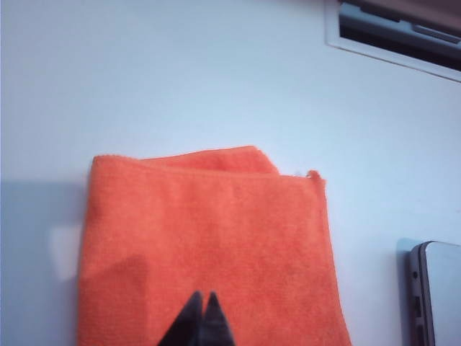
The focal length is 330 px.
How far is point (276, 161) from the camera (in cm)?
25.1
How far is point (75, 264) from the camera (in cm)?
19.1
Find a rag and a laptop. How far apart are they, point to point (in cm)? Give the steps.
Rag: pixel (204, 249), depth ~ 20.0 cm
Laptop: pixel (435, 293), depth ~ 21.4 cm
Offset across the image ~ 15.2 cm
Depth offset = 21.4 - 20.0 = 1.4 cm
Distance = sqrt(offset across the image**2 + depth offset**2) = sqrt(15.2**2 + 1.4**2) = 15.3 cm
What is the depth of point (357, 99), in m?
0.301
